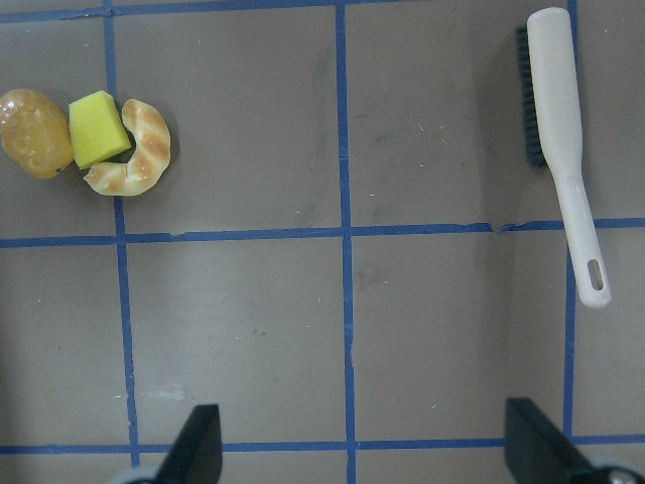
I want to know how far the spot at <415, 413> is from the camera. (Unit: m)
I'd estimate 0.516 m.

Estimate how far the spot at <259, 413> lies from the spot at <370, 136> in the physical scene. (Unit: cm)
Looks like 32.5 cm.

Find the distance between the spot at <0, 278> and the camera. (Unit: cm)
Maybe 51.4 cm.

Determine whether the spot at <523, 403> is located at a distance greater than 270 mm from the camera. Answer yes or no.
No

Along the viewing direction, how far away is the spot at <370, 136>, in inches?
That's 19.2 in.

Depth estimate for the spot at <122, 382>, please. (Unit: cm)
Somewhere near 52.1 cm.

